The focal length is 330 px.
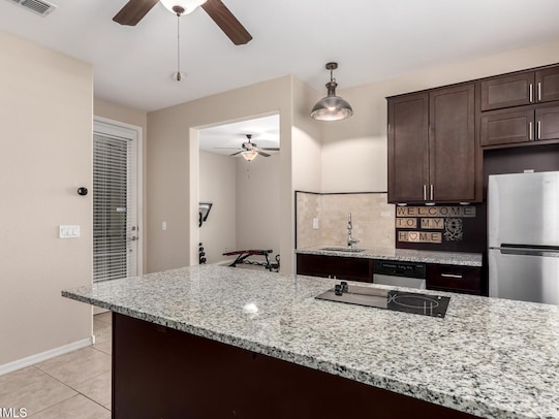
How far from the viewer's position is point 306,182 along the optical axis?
3.71m

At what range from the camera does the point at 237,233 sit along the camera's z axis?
789 cm

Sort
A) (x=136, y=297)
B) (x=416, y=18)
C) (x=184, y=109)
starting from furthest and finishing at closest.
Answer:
(x=184, y=109) → (x=416, y=18) → (x=136, y=297)

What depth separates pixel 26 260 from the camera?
111 inches

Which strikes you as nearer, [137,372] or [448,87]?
[137,372]

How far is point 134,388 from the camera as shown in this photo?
1.55m

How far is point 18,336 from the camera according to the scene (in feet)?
9.04

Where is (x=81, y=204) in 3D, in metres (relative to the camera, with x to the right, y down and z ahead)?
(-1.88, -0.04, 3.18)

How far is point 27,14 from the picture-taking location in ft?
8.20

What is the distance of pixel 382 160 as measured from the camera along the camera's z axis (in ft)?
11.9

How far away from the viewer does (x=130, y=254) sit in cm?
454

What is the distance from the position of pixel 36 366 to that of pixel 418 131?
12.9 ft

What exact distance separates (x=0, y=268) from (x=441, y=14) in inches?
154

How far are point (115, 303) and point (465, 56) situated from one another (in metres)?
3.48

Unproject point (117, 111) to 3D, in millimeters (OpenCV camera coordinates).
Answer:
(-2114, -1273, 4390)

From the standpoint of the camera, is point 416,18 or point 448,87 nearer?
point 416,18

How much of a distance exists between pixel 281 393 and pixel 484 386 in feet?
2.13

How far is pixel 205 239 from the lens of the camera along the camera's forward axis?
277 inches

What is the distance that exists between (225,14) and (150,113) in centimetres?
309

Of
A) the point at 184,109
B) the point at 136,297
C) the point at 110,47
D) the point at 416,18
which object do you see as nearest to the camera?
the point at 136,297

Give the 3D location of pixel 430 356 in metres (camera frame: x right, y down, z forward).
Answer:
(0.38, 0.37, 0.84)

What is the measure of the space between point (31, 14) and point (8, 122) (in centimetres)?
85

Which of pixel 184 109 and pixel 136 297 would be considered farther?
pixel 184 109
